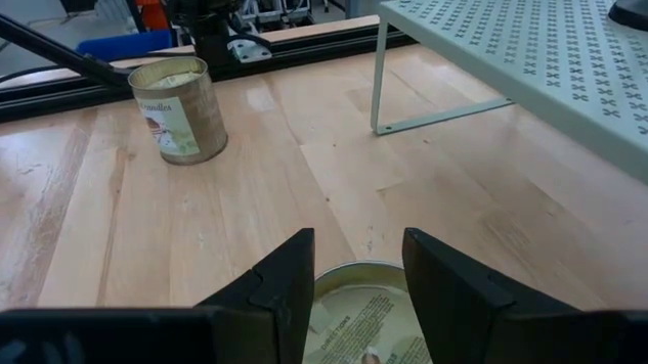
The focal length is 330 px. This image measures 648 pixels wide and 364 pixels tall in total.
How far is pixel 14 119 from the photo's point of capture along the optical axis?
44.4 cm

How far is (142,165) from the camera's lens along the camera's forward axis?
357mm

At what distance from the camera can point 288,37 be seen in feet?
1.946

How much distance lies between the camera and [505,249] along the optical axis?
0.826 feet

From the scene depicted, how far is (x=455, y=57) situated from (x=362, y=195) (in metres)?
0.137

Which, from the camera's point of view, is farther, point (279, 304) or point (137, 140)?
point (137, 140)

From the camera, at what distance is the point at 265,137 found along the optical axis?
38.2cm

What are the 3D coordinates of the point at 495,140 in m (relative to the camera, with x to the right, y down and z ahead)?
(0.185, -0.044, 0.355)

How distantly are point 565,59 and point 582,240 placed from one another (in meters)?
0.148

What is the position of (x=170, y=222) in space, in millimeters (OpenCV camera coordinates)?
(-136, 36, 293)

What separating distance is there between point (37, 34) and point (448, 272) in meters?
0.544

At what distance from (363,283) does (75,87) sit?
531 millimetres

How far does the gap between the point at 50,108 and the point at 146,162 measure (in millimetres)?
217

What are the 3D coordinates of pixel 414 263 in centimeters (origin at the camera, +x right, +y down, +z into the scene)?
(2.6, 2.3, 9.4)

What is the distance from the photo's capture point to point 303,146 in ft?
1.202

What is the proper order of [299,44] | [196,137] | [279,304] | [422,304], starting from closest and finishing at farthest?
[279,304] → [422,304] → [196,137] → [299,44]

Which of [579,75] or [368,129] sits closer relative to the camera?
[579,75]

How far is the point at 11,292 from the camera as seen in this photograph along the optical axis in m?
0.247

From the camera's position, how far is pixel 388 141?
0.364m

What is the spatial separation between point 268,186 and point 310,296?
0.761 feet

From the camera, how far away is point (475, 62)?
200mm

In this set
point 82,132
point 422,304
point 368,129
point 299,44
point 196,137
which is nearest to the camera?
point 422,304

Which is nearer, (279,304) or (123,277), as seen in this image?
(279,304)
